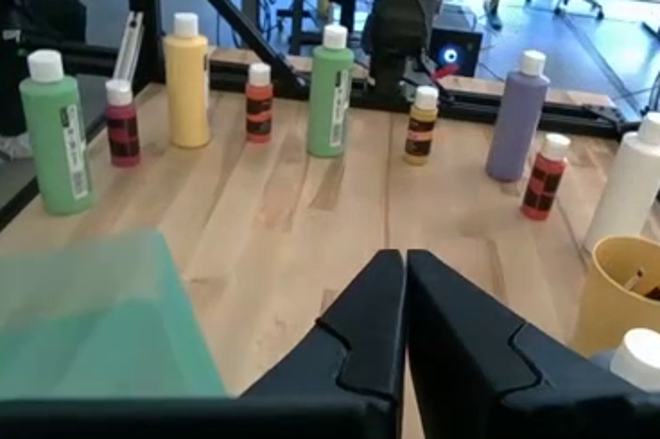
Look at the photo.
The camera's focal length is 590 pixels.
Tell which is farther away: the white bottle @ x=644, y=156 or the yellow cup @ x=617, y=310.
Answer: white bottle
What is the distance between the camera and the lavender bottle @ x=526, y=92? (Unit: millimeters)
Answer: 684
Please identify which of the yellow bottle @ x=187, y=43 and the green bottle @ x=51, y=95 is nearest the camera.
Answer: green bottle
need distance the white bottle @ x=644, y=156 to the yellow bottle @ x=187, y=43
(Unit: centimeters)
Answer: 50
